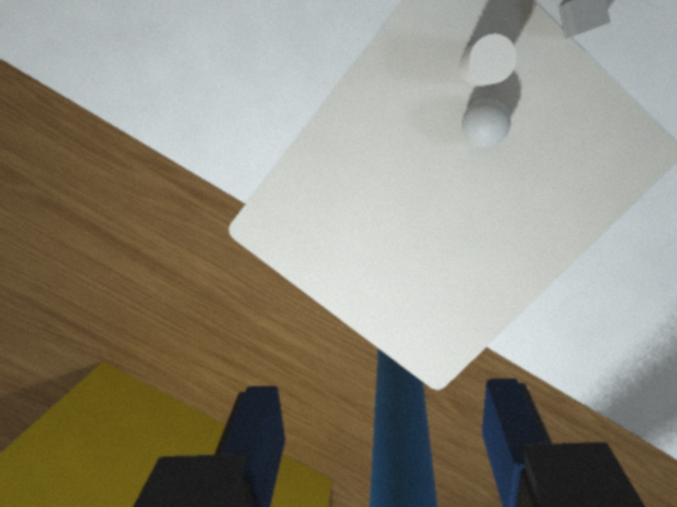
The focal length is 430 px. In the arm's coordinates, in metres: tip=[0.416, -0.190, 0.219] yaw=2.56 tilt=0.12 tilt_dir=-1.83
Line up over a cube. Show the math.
Cube: pixel (585, 14)
Going straight down, the gripper lands at: (388, 201)
Gap right in the picture ≈ 0.165 m
Gap up in the picture ≈ 0.162 m
Picture right, in the arm's axes = (cos(yaw), sin(yaw)) = (cos(2.56), sin(2.56)) = (-0.836, 0.549)
Picture up, in the arm's axes = (-sin(yaw), cos(yaw)) = (-0.549, -0.836)
Move = gap right × picture right + gap up × picture up = 0.165 × (-0.836, 0.549) + 0.162 × (-0.549, -0.836) = (-0.227, -0.045) m
New position = tip + move = (0.416, -0.190) + (-0.227, -0.045) = (0.189, -0.235) m
Length of the move = √((-0.227)² + (-0.045)²) = 0.231 m
Lined up already (within 0.02 m)? 0.231 ≥ 0.02, so no
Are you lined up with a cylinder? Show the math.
Cylinder: pixel (489, 60)
Going straight down, the gripper lands at: (388, 201)
Gap right in the picture ≈ 0.082 m
Gap up in the picture ≈ 0.126 m
Picture right, in the arm's axes = (cos(yaw), sin(yaw)) = (cos(2.56), sin(2.56)) = (-0.836, 0.549)
Picture up, in the arm's axes = (-sin(yaw), cos(yaw)) = (-0.549, -0.836)
Move = gap right × picture right + gap up × picture up = 0.082 × (-0.836, 0.549) + 0.126 × (-0.549, -0.836) = (-0.138, -0.060) m
New position = tip + move = (0.416, -0.190) + (-0.138, -0.060) = (0.278, -0.250) m
Length of the move = √((-0.138)² + (-0.060)²) = 0.150 m
Lined up (within 0.02 m)? 0.150 ≥ 0.02, so no
